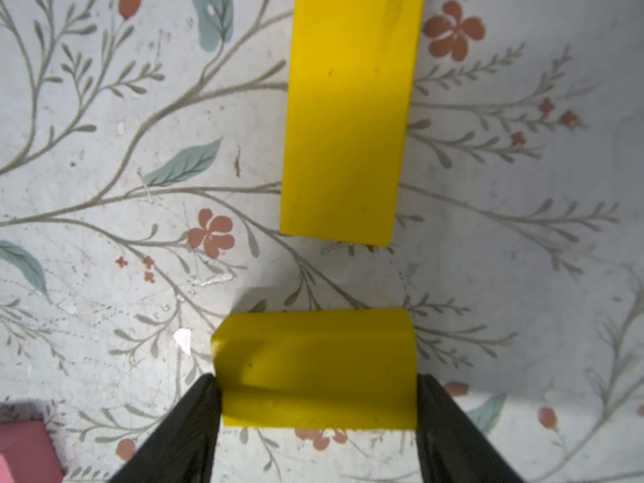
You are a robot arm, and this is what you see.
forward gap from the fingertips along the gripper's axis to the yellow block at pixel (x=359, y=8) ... 0.8 inches
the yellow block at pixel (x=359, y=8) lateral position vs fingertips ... right 0.3 inches
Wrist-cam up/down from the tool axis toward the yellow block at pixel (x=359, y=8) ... up
